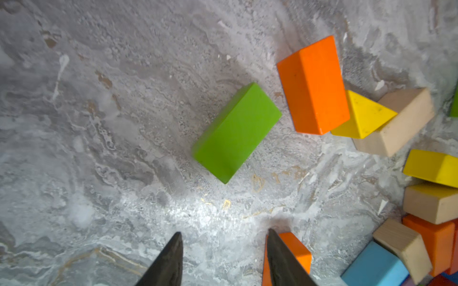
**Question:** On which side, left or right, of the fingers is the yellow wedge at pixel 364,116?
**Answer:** Right

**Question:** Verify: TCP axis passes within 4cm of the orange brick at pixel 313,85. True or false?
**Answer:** False

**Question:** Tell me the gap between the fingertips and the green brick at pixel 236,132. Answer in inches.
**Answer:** Around 2.3in

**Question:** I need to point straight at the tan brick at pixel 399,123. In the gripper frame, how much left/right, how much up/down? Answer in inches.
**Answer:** 5.8in right; 1.7in up

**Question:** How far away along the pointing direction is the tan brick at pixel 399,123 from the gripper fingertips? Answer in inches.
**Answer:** Around 2.6in

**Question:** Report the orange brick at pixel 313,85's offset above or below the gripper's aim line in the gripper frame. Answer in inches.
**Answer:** 2.9in up

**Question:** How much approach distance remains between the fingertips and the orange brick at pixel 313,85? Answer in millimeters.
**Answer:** Around 53mm

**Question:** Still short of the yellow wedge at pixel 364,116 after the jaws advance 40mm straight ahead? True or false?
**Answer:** True

